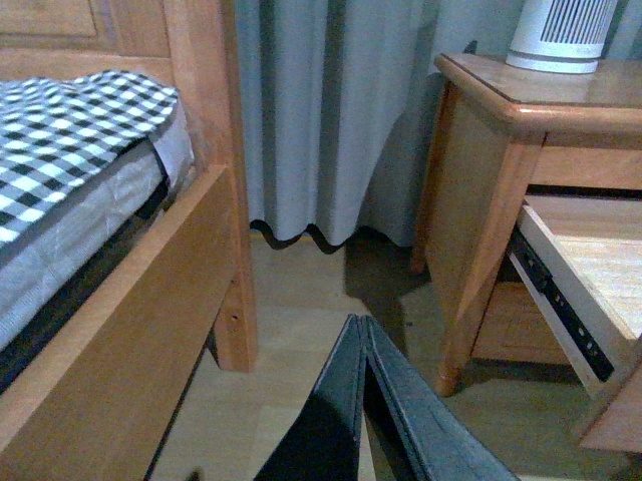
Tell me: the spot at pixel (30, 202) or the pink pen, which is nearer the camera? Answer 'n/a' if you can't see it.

n/a

Answer this for the image: the spot at pixel (569, 259) closer to the camera than the checked cover? Reply YES or NO. Answer 'n/a' if you can't see it.

NO

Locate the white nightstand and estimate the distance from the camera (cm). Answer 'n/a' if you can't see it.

n/a

